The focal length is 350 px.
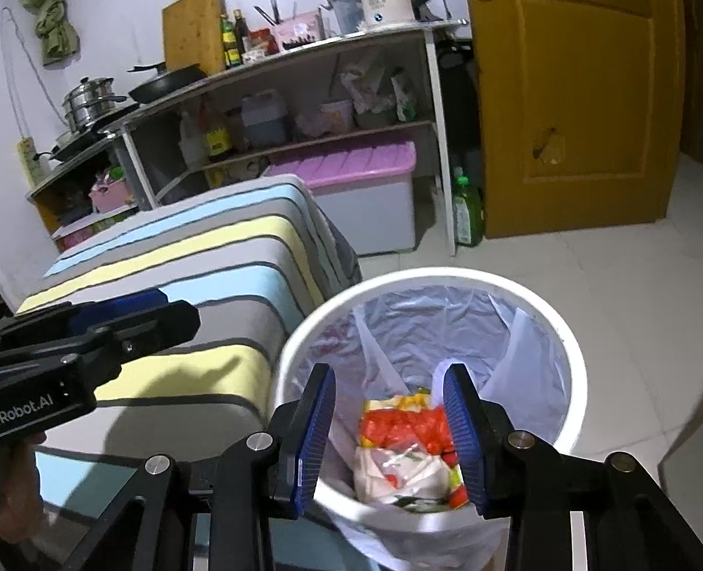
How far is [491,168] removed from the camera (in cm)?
97.7

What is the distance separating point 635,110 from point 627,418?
0.978m

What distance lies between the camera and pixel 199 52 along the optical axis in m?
1.053

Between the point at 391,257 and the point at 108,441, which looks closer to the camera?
the point at 108,441

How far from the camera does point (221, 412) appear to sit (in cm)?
20.7

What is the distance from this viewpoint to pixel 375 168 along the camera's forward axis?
99.5 cm

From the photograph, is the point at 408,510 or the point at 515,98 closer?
the point at 408,510

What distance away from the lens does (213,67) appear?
1080 millimetres

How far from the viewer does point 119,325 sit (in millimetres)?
118

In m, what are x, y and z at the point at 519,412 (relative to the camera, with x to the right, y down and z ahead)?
(0.155, 0.120, 0.286)

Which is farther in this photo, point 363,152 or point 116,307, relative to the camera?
point 363,152

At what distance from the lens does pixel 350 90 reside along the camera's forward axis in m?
1.023

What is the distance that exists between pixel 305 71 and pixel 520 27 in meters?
0.806

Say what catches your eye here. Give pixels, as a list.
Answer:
- yellow snack wrapper [389,403]
- pale crumpled film wrapper [398,468]

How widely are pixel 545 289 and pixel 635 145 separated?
65.5cm

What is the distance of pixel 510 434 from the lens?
0.247 feet

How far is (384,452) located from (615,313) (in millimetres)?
852

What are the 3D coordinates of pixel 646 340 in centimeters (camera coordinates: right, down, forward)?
(77.6, 14.9, 67.4)
